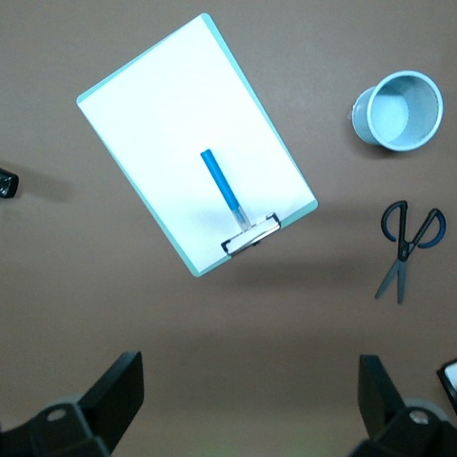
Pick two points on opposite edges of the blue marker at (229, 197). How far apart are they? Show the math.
Actual span ≈ 12.8 cm
Edges: (205, 152), (247, 229)
Span in the image = √((247 − 205)² + (229 − 152)²) = 88 px
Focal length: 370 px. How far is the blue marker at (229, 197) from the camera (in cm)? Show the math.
Depth = focal length × actual span / span in the image = 370 × 12.8 / 88 = 53.8 cm
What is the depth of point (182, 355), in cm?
60.3
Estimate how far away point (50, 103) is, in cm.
51.7
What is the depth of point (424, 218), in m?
0.557
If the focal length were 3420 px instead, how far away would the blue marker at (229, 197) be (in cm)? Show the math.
Depth = focal length × actual span / span in the image = 3420 × 12.8 / 88 = 497.5 cm
